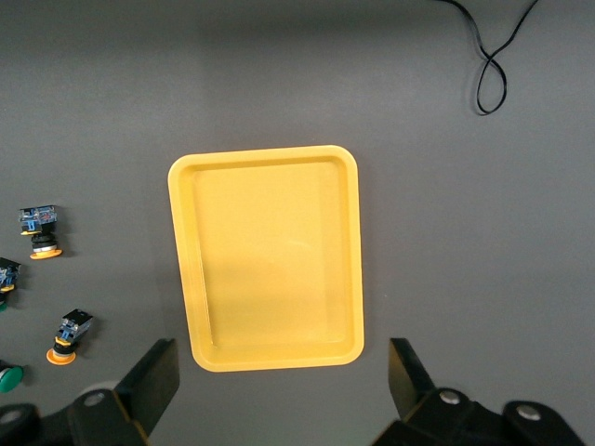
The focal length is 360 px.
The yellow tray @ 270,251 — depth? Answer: 55 cm.
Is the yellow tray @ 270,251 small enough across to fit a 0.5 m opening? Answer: Yep.
